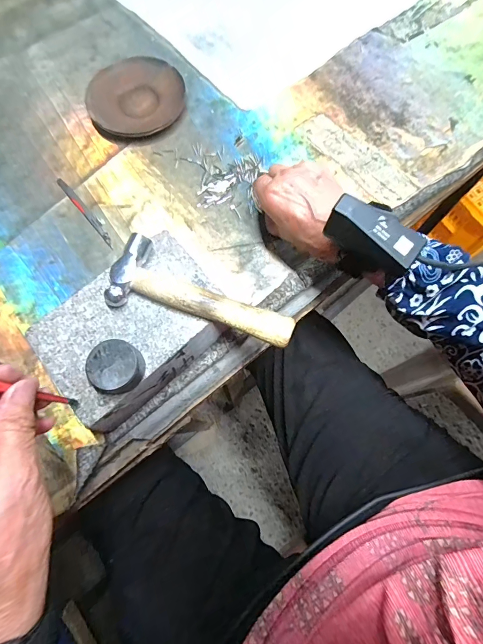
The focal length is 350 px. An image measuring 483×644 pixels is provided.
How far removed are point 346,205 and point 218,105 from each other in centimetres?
27.3

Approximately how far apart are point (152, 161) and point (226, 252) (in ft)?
0.48

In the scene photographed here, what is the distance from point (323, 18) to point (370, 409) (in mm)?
502

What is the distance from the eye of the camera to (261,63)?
1.473ft

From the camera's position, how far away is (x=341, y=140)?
1.349 feet

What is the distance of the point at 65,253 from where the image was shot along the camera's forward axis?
37.0 centimetres

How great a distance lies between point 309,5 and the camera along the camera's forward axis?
0.47 meters

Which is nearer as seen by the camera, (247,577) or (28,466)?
(28,466)

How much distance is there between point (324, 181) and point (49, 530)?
0.32 meters

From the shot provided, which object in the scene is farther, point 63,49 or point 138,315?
point 63,49

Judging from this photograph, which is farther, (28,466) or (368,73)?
(368,73)

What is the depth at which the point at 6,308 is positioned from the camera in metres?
0.35

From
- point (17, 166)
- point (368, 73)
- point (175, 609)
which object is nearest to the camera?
point (175, 609)

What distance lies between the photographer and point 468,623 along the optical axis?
0.17m

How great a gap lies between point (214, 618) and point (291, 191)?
1.233 feet

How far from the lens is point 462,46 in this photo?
1.500ft

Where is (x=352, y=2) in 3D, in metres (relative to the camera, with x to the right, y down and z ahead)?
(0.149, -0.430, 0.470)

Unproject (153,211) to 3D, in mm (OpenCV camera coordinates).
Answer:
(-96, -120, 382)

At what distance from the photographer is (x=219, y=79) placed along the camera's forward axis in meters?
0.44

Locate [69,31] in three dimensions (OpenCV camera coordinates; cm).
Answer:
(-22.7, -38.4, 46.2)

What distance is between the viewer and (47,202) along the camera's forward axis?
38.9 centimetres

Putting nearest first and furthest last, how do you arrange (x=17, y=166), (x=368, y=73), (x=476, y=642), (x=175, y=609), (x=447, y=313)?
(x=476, y=642)
(x=447, y=313)
(x=175, y=609)
(x=17, y=166)
(x=368, y=73)

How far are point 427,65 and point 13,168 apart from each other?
20.63 inches
